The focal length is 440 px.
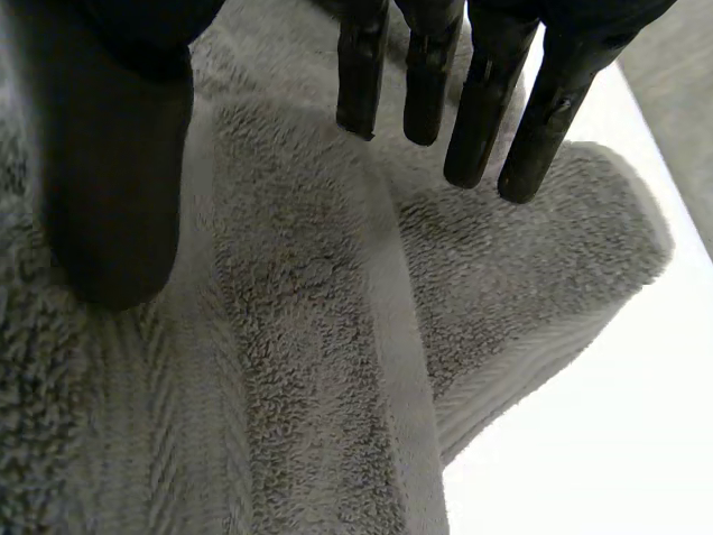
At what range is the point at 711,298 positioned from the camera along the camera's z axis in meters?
0.475

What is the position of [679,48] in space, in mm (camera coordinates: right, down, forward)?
(390, -264, 530)

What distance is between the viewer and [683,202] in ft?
1.768

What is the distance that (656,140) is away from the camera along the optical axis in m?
0.558

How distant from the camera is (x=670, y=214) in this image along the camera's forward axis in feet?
1.644

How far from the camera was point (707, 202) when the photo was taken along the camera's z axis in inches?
20.62

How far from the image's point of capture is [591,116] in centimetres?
46.6

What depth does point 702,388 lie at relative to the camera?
0.377 m

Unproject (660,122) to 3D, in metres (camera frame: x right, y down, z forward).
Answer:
(0.382, -0.182, 0.552)

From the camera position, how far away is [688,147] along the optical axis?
0.533 metres

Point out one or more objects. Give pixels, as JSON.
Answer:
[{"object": "banded hem", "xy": [379, 335]}]
